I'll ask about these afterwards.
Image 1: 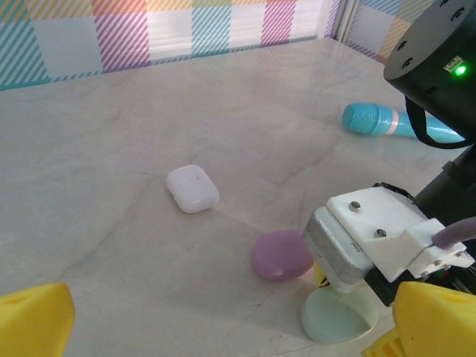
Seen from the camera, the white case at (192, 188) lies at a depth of 326 mm.
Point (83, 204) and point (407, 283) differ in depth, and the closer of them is point (407, 283).
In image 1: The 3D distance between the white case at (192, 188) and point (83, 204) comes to 112 mm.
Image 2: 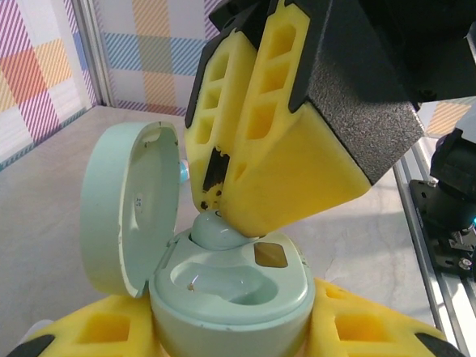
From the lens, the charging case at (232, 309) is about 71 mm away.
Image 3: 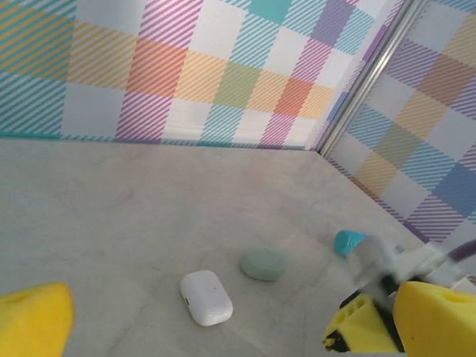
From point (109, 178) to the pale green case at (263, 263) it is 242 mm.
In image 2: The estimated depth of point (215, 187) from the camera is 100 mm.
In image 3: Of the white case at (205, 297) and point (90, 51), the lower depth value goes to the white case at (205, 297).
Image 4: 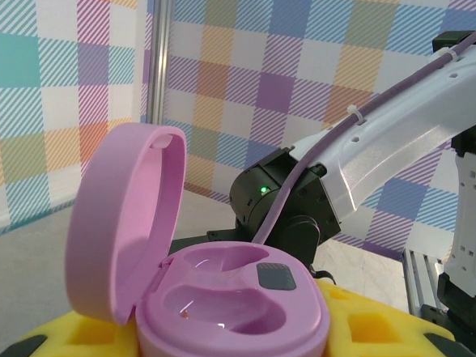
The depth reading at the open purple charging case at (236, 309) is 68 mm.
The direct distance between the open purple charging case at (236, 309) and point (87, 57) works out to 745 mm.
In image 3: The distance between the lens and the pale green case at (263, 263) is 406 mm.
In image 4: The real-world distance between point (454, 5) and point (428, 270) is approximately 542 mm.
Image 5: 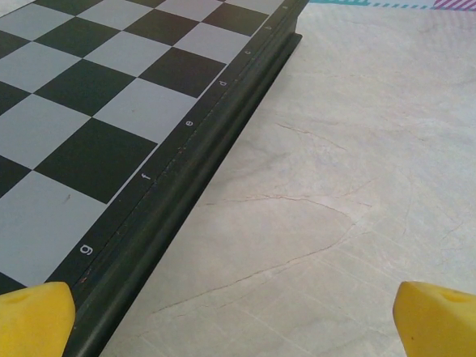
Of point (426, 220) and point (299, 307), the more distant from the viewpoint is point (426, 220).
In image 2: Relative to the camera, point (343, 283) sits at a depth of 399 mm.
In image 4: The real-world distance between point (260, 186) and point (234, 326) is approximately 186 mm.
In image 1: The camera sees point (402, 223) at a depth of 168 mm.
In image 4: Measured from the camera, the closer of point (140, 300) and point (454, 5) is point (140, 300).
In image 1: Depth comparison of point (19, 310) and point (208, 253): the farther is point (208, 253).
